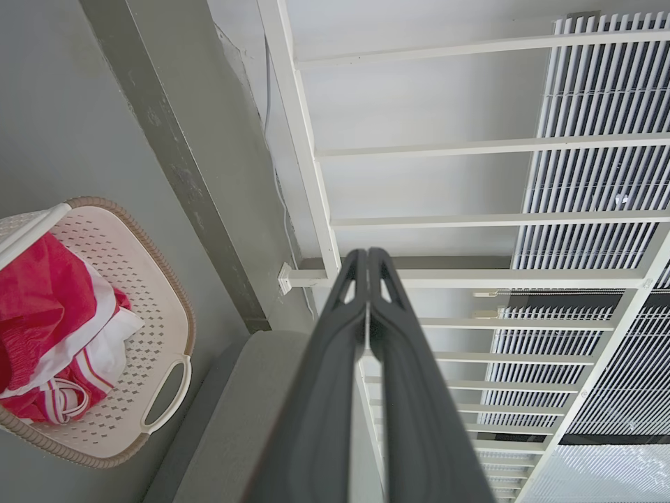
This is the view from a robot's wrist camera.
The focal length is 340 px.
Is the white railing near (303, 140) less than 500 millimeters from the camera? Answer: no
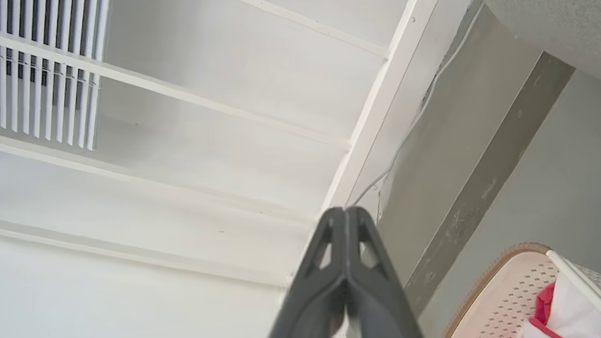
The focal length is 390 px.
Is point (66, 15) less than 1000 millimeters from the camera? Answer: yes
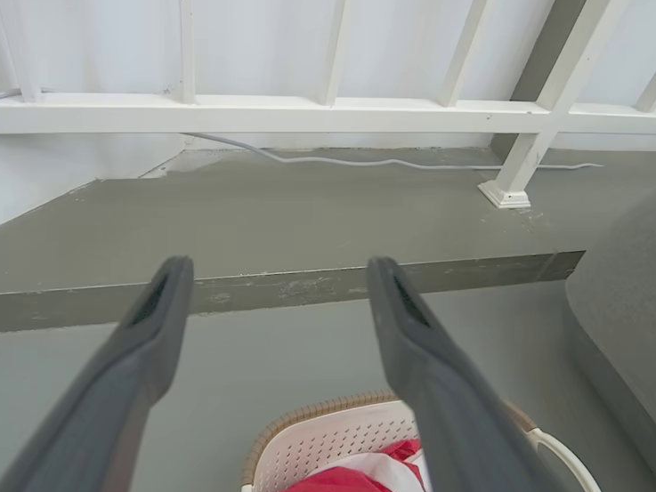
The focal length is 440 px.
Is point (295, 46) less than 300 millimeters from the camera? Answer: no
